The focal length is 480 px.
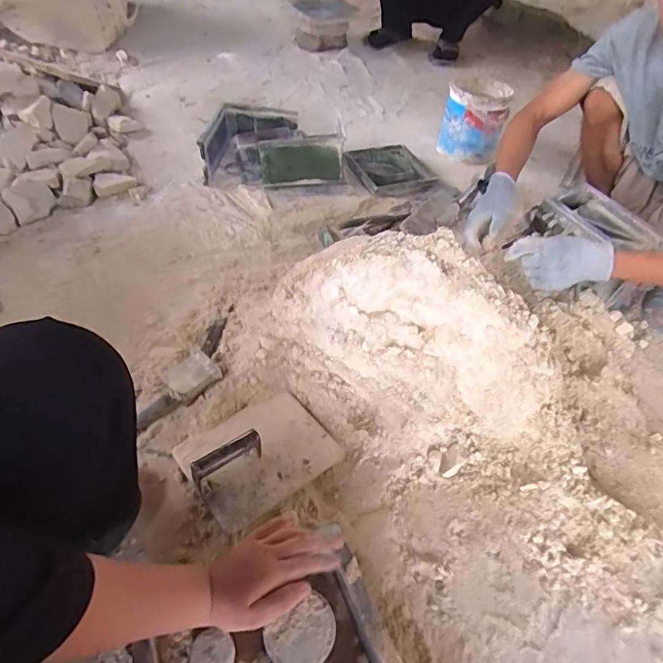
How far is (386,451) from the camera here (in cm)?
74.7

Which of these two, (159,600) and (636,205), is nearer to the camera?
(159,600)

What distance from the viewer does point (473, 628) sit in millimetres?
616

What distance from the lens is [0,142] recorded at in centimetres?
112.3

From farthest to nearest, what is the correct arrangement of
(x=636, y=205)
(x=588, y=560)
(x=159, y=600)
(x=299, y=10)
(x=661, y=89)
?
1. (x=299, y=10)
2. (x=636, y=205)
3. (x=661, y=89)
4. (x=588, y=560)
5. (x=159, y=600)

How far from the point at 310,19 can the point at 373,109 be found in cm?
55.4

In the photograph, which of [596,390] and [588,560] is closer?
[588,560]

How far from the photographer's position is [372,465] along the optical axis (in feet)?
2.419

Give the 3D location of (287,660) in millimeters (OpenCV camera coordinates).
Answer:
(-45, 331, 478)

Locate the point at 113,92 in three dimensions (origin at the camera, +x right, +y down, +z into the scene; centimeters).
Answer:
(-63.7, -69.6, 138.8)

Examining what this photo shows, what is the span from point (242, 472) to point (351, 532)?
0.177 meters

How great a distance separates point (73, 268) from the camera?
97.8cm

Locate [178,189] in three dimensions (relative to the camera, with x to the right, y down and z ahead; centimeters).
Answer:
(-38.5, -35.7, 119.8)

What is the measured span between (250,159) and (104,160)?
13.86 inches

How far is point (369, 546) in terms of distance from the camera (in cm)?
65.0

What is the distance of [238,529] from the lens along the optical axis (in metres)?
0.634

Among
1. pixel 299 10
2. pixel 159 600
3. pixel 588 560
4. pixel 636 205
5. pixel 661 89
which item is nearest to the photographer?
pixel 159 600

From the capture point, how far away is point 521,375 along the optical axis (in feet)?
2.413

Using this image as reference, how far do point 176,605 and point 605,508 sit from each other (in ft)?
2.015

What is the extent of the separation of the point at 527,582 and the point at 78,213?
3.734 feet

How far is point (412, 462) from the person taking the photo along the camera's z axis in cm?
74.3

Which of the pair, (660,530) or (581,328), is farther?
(581,328)

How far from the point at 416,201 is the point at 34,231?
88.8 centimetres
